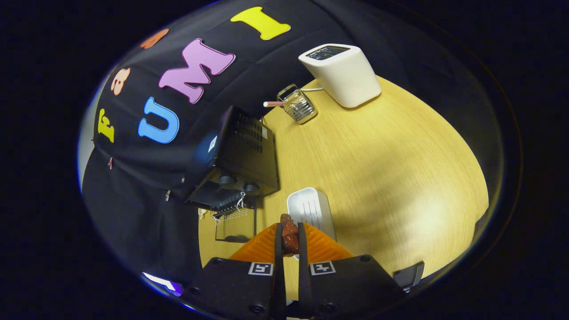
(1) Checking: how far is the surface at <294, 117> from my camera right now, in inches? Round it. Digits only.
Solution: 16
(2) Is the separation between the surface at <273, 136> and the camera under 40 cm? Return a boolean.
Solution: False
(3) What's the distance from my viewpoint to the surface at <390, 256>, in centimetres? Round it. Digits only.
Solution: 14
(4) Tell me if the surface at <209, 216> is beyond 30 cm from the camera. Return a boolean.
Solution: True
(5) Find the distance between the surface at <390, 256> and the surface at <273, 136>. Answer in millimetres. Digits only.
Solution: 505
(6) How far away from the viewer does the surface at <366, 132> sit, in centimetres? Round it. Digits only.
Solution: 27
